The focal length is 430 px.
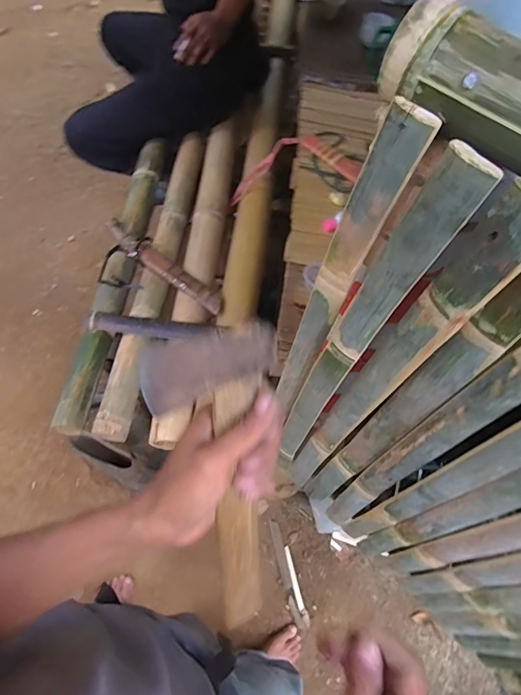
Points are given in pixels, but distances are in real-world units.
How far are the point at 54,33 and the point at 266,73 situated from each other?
1494mm

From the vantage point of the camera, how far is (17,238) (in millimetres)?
1725

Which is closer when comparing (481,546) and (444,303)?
(444,303)

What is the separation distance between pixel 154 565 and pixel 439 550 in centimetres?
96.5

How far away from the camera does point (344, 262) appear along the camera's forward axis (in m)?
0.330

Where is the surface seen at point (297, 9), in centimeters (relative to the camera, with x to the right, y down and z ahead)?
(13.3, -122.9, 156.8)

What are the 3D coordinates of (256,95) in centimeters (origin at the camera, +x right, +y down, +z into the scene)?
(-1.3, -78.5, 134.6)

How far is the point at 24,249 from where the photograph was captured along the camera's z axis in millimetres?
1717

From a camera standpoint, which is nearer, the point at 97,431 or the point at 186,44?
the point at 97,431

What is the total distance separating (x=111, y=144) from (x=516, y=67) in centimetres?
132.0

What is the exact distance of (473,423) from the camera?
1.164ft

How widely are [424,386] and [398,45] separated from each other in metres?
0.253

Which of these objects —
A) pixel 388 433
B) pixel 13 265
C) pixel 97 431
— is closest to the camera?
pixel 388 433

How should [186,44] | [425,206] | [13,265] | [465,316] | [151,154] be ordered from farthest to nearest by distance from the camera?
[13,265]
[151,154]
[186,44]
[465,316]
[425,206]

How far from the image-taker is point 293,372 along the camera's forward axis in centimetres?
50.7

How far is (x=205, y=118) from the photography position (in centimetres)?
128.3

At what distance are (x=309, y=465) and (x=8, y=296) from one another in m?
1.463

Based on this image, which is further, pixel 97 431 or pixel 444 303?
pixel 97 431

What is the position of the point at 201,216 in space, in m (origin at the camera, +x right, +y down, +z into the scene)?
(-0.156, -0.345, 1.134)

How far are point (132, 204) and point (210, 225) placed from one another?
8.41 inches

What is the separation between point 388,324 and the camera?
13.75 inches

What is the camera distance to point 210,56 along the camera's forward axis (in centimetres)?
108.9

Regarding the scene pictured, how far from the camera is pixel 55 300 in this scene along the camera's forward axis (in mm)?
1660
